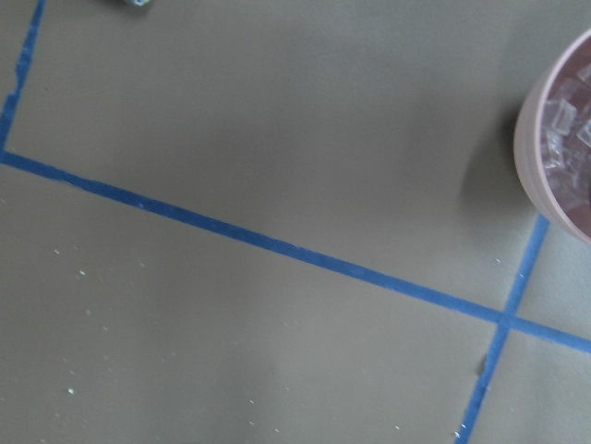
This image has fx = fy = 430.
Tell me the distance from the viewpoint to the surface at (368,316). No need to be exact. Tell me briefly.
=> 32cm, roughly.
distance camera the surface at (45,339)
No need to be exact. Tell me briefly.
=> 32cm, roughly.
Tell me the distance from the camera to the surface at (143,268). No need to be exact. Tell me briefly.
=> Roughly 32cm from the viewpoint.
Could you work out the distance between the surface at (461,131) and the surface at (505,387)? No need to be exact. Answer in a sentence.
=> I'd say 20cm.
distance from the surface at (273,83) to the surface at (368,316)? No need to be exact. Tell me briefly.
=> approx 19cm
